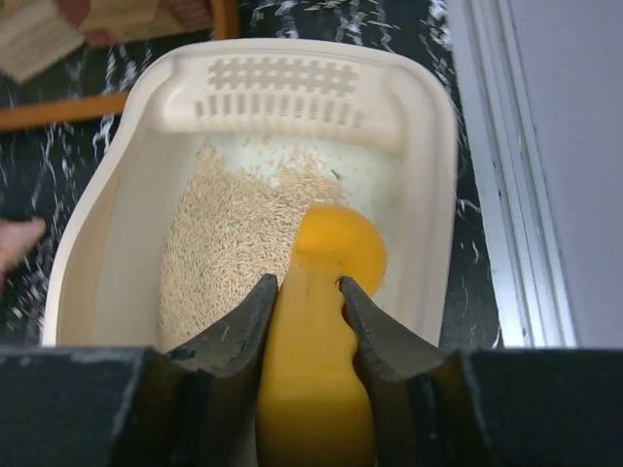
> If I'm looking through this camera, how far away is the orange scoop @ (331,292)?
Roughly 12.6 cm.
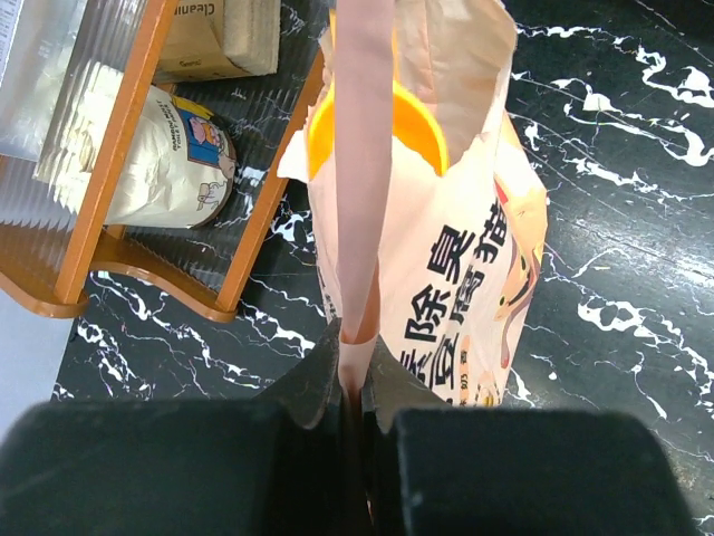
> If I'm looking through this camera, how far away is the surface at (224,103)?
Roughly 44.5 cm.
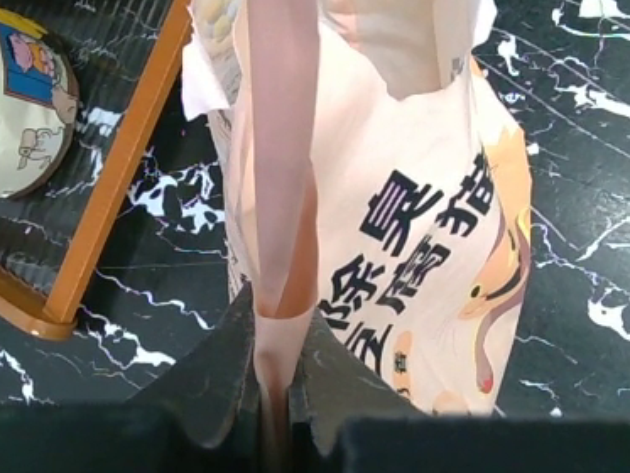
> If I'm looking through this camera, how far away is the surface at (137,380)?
Roughly 42.2 cm.
